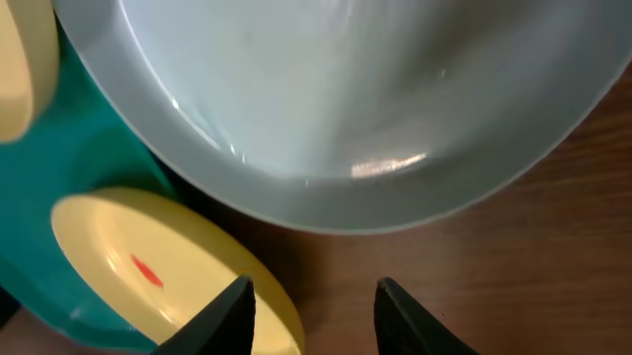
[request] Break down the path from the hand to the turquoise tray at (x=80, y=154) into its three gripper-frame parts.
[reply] 5.6 inches left, then 0.1 inches up, then 4.3 inches forward
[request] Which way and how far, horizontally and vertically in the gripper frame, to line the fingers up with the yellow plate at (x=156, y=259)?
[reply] 4.4 inches left, then 3.0 inches down
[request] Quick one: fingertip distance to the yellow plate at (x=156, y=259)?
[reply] ~6.9 inches
